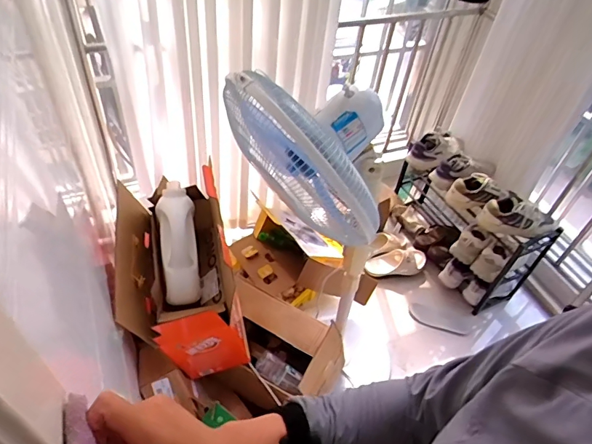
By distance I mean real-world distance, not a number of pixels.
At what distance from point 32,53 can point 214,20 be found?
0.474m

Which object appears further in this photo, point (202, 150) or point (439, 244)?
point (439, 244)

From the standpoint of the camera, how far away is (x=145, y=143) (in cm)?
142.9

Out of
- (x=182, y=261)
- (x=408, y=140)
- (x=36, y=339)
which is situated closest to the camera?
(x=36, y=339)

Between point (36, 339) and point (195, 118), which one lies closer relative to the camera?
point (36, 339)

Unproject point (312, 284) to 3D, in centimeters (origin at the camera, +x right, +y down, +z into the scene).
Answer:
(5.8, 22.3, 157.0)

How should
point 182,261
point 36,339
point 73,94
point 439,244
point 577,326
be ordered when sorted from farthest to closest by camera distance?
point 439,244, point 73,94, point 182,261, point 36,339, point 577,326

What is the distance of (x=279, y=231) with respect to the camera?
5.358ft

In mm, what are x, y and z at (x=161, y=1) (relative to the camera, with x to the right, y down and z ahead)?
(-344, -564, 1133)

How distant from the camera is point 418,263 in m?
1.782

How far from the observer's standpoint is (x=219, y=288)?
1.091 metres

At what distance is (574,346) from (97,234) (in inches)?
62.77

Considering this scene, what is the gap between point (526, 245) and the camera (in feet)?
4.771

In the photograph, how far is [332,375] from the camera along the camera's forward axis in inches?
48.97

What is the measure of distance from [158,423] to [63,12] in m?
1.167

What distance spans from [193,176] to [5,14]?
0.683 metres

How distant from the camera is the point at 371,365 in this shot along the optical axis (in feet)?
5.048

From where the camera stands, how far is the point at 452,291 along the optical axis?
1.768 m

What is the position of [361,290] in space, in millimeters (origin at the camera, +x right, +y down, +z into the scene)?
(230, 240, 1547)

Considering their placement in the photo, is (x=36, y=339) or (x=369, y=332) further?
(x=369, y=332)

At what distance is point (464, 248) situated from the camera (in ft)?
5.244

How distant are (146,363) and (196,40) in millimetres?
866

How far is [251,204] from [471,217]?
0.885 metres
